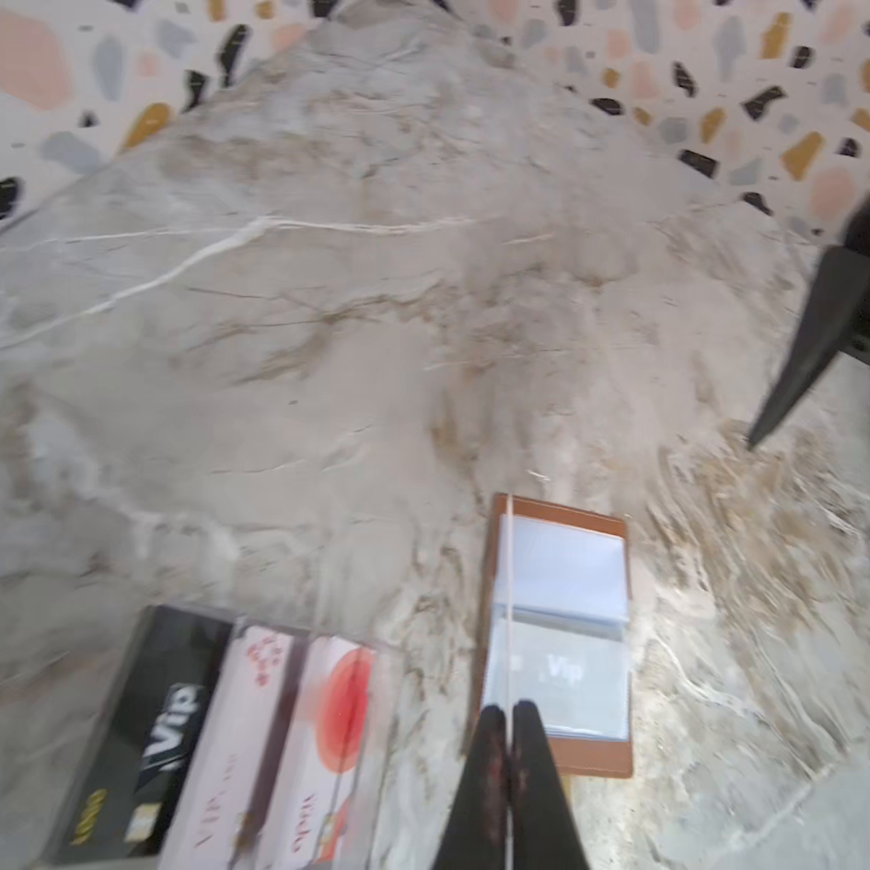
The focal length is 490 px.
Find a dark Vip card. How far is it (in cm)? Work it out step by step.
Pixel: (117, 817)
Edge pixels: (104, 727), (189, 760)
Size in pixels = √((189 - 104)² + (760 - 727)²) = 91 px
Actual size ≈ 3.6 cm
Distance = focal length × actual size / size in pixels = 490 × 3.6 / 91 = 19.4 cm
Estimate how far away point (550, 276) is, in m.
0.463
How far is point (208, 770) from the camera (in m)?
0.201
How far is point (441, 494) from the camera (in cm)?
34.3
